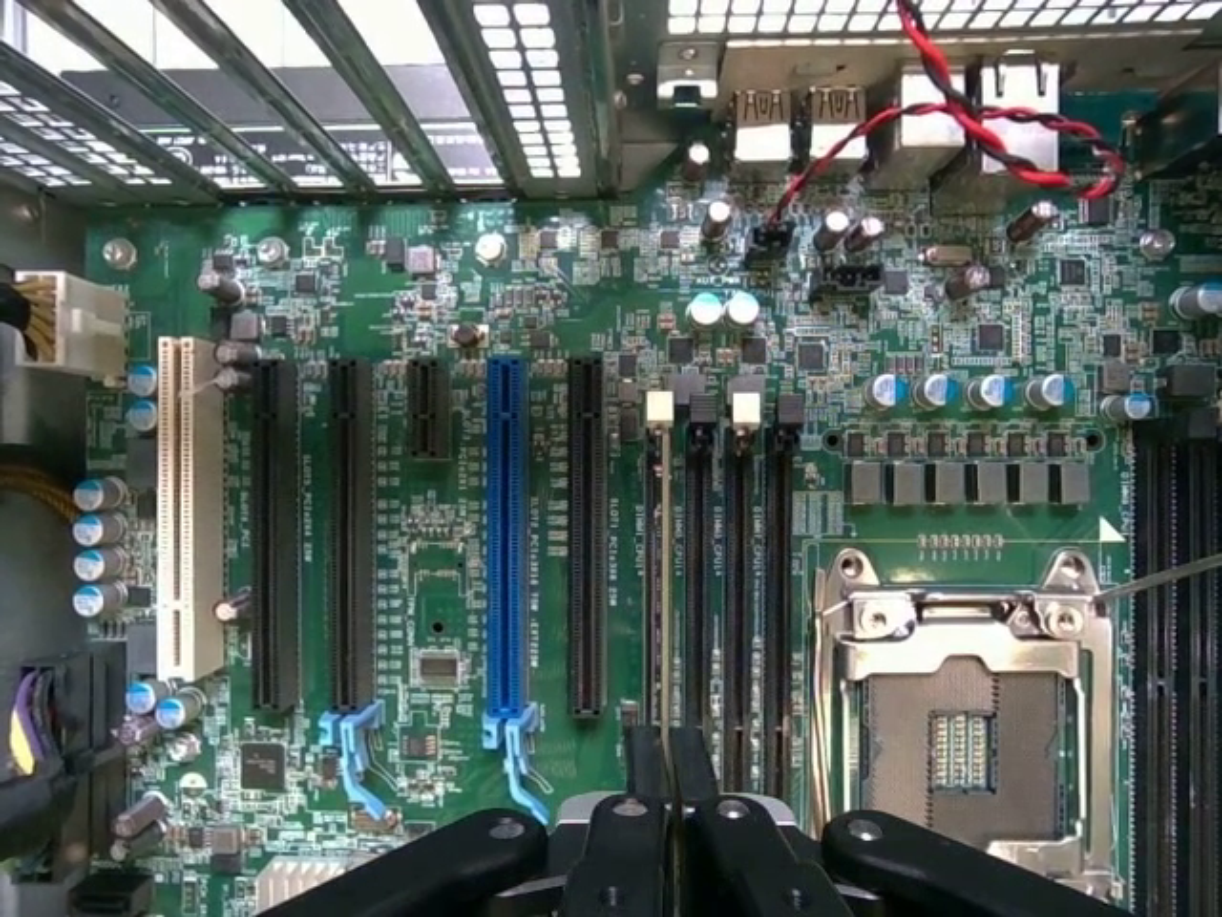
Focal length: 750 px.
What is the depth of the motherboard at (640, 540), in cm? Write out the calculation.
Real size: about 27.0 cm
Opposite edges: (91, 549), (1134, 533)
Size in pixels = sqrt((1134 - 91)^2 + (549 - 533)^2) = 1043 px
Depth = focal length * real size / size in pixels = 750 * 27.0 / 1043 = 19.4 cm
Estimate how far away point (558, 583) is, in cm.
19.7
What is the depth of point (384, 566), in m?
0.198
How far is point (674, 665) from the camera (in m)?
0.194
